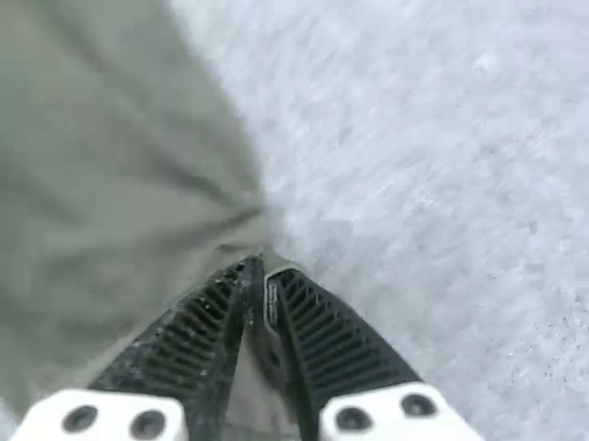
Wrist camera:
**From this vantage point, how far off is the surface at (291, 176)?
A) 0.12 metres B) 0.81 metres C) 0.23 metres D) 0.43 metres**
C) 0.23 metres

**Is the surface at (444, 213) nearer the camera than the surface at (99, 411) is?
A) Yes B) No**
B) No

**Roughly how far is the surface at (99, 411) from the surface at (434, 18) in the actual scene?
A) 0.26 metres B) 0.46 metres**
A) 0.26 metres

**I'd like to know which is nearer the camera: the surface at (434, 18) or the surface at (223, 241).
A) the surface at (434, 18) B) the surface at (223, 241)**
B) the surface at (223, 241)

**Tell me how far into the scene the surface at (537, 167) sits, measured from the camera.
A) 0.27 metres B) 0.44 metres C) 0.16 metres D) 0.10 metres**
A) 0.27 metres

